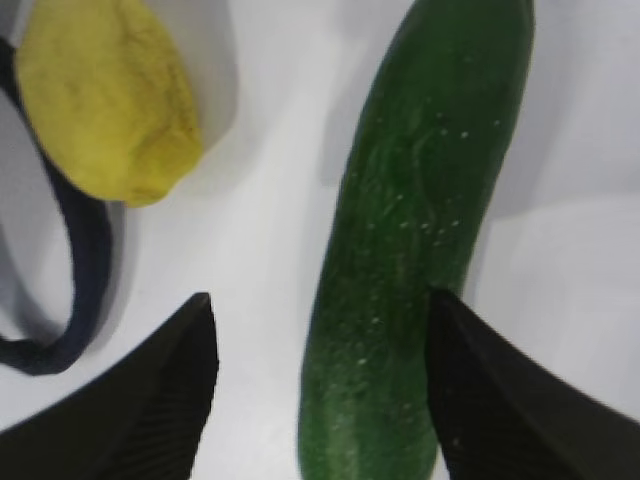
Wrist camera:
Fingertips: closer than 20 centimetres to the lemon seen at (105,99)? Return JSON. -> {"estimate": true}
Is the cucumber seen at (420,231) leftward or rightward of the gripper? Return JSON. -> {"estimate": "right"}
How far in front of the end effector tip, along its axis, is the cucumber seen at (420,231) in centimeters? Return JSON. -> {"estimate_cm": 0.7}
